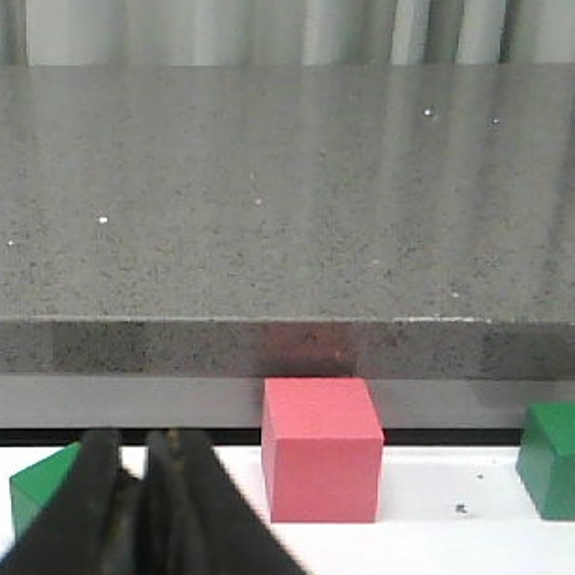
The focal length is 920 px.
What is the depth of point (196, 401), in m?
0.580
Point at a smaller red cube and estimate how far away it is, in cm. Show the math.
Location: (324, 433)
Opposite edges: (322, 378), (322, 521)
Span in pixels = 521 − 378 = 143 px
True span ≈ 8.2 cm
Depth = focal length × true span ÷ span in pixels = 920 × 8.2 ÷ 143 = 52.8 cm
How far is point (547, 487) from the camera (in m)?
0.520
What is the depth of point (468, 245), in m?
0.637
